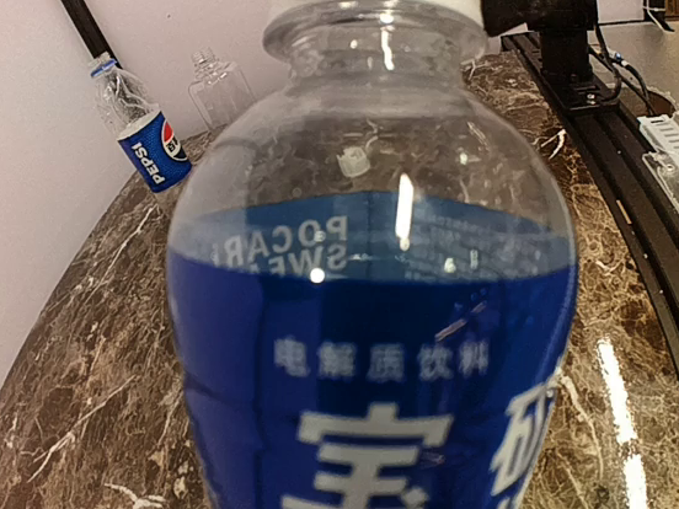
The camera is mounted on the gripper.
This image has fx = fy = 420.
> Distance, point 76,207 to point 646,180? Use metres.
0.803m.
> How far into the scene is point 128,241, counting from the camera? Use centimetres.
54.1cm.
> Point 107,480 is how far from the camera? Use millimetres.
274mm.
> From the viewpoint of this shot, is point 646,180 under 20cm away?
No.
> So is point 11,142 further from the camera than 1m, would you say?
No.
